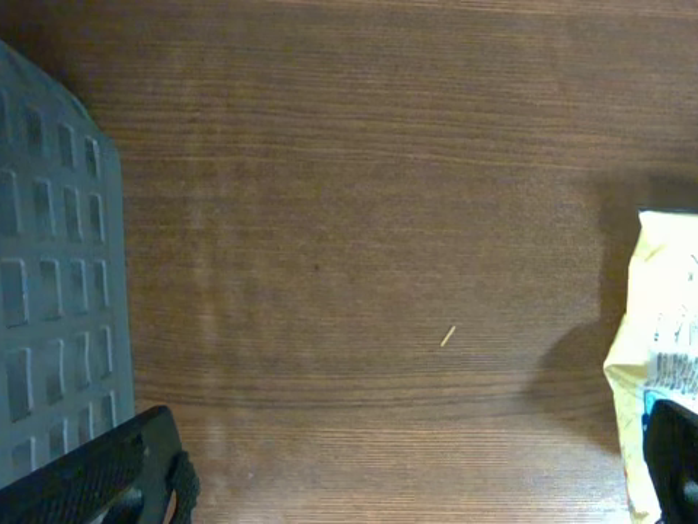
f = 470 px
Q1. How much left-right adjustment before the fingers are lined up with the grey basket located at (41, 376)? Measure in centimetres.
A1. Left 16.2 centimetres.

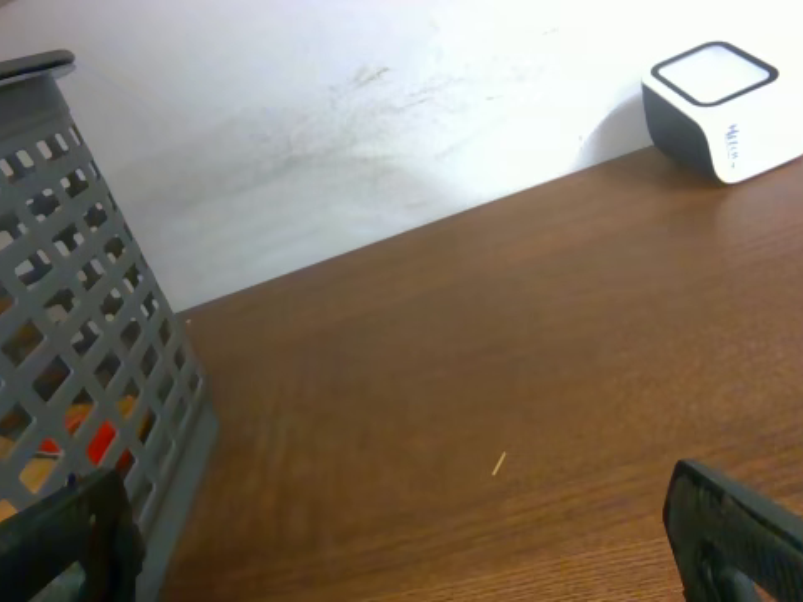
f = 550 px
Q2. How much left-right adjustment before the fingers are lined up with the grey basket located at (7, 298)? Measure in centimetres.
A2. Left 19.0 centimetres.

